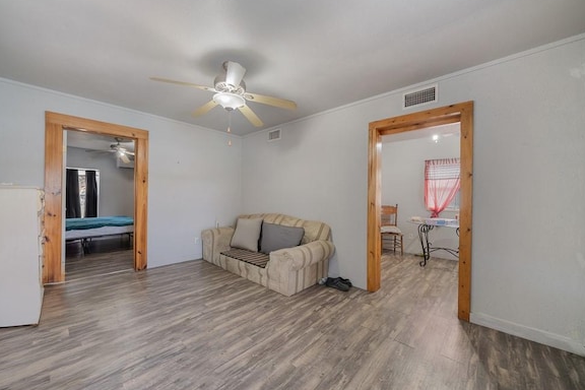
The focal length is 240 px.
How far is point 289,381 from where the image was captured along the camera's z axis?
1.50 m

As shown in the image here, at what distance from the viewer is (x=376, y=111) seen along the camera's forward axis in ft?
9.86

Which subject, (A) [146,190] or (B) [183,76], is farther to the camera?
(A) [146,190]

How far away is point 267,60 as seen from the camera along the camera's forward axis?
7.18 ft

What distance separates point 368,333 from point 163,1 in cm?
294

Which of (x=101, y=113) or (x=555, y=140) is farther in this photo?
(x=101, y=113)

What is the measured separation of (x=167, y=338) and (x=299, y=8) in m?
2.69

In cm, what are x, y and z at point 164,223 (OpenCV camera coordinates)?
(-216, 49, 391)

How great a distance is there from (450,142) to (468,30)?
3.54 m

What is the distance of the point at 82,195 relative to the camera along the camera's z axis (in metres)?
6.59

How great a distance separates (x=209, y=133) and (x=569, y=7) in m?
4.44

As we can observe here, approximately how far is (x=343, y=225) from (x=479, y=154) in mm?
1676

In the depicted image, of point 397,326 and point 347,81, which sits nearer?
point 397,326

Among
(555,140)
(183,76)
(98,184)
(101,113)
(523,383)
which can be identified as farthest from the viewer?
(98,184)

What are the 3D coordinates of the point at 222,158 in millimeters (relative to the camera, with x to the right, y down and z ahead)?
(-1401, -711, 4716)

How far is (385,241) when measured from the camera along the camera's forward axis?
5.43m

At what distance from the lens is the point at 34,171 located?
9.36 ft

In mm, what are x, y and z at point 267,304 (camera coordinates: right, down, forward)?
(-284, 1226, 2600)

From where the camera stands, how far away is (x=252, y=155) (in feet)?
15.6

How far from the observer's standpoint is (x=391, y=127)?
2905 mm

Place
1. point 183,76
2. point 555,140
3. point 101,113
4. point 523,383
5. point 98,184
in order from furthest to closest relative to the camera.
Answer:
point 98,184 → point 101,113 → point 183,76 → point 555,140 → point 523,383

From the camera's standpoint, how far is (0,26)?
1772 millimetres

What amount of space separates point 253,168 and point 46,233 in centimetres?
313
